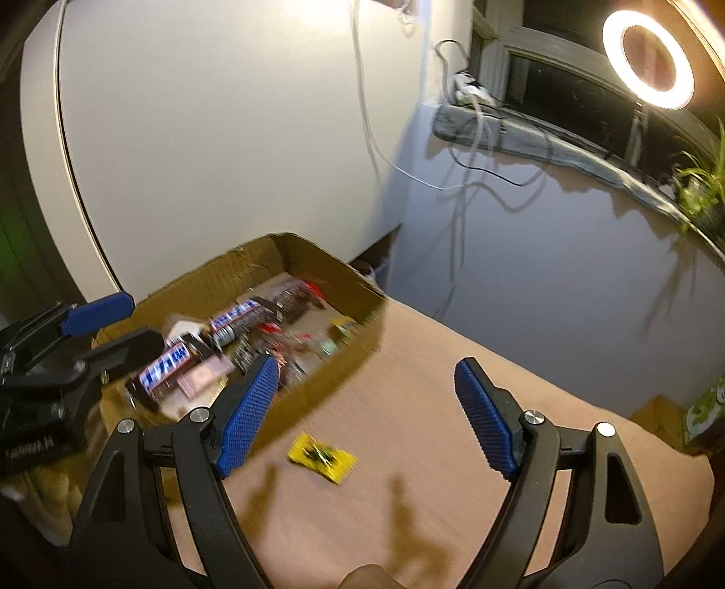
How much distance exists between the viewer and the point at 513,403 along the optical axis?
0.08 metres

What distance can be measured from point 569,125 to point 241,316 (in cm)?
137.6

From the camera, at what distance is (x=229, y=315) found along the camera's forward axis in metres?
0.23

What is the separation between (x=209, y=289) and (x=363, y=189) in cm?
35.0

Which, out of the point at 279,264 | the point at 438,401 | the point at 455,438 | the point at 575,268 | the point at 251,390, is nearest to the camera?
the point at 251,390

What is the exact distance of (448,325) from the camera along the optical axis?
2.658ft

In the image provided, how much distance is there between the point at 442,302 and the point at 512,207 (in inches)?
13.77

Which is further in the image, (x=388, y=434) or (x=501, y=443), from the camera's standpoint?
(x=388, y=434)

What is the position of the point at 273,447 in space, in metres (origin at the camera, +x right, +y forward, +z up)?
(-0.073, 0.191, -0.131)

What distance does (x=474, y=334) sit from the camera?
76.3cm

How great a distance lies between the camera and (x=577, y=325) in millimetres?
541

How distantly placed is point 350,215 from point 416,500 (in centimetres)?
46.8

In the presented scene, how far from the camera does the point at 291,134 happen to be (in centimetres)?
31.7

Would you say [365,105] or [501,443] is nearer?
[501,443]

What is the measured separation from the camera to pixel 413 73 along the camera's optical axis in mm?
447

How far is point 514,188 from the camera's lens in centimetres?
50.4

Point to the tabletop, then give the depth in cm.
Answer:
(453,499), 16.3 cm

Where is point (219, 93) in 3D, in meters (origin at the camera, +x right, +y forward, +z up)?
(-0.148, 0.207, 0.197)

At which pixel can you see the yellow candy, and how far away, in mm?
[322, 456], 184 mm
